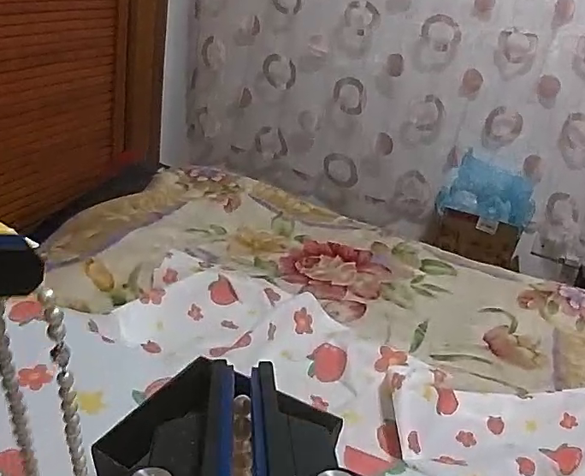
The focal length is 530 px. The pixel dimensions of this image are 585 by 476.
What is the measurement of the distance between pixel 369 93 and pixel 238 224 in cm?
99.6

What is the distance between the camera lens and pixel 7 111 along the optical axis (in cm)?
101.0

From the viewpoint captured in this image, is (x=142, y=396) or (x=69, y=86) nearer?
(x=142, y=396)

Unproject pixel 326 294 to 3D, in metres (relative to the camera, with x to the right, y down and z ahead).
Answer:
(0.076, 0.127, 1.175)

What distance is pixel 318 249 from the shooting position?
1.36m

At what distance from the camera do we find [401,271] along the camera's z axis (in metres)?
1.30

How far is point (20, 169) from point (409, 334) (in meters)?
0.95

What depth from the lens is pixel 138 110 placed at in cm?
147.0

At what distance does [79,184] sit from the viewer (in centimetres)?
130.5

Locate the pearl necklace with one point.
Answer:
(66, 400)

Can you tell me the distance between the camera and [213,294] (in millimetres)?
1047

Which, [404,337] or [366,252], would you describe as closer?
[404,337]

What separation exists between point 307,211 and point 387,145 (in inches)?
30.10

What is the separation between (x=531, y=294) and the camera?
125.6 centimetres

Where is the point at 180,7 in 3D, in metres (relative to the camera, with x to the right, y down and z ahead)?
(-0.491, -1.058, 2.206)

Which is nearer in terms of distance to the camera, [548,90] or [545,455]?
[545,455]

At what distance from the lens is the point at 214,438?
0.292 ft

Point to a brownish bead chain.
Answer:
(241, 468)

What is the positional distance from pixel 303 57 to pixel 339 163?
474mm
